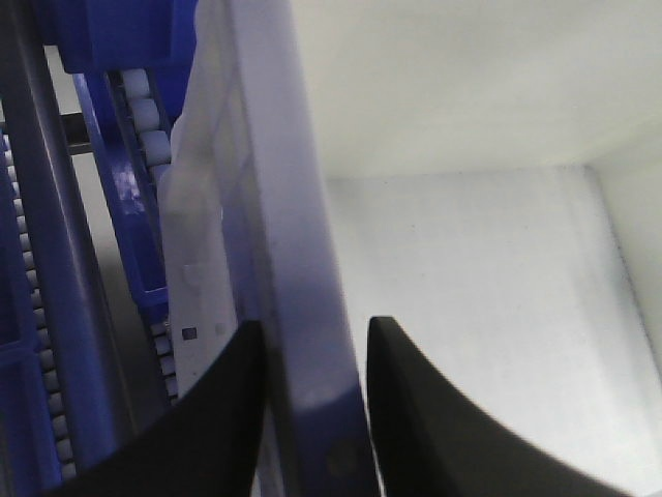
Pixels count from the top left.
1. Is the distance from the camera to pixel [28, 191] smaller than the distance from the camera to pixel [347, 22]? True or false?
False
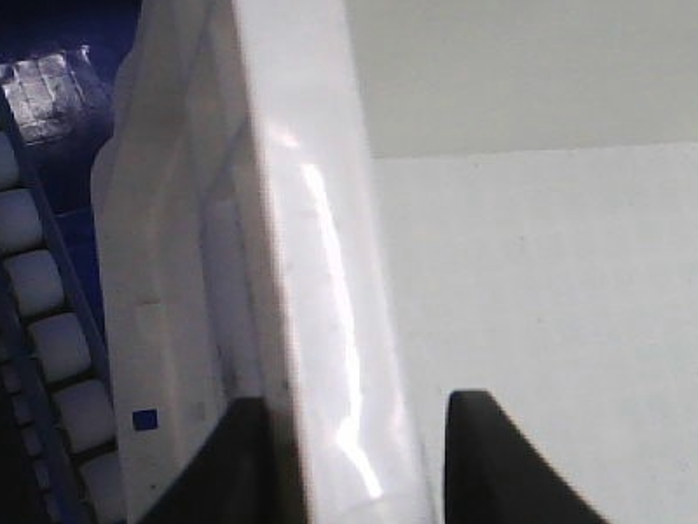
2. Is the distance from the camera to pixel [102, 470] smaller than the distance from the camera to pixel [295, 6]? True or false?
False
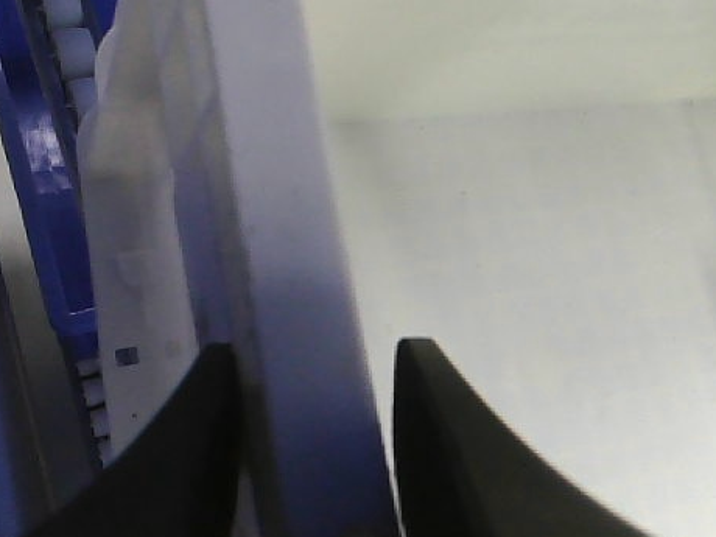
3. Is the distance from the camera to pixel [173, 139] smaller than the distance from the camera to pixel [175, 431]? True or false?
False
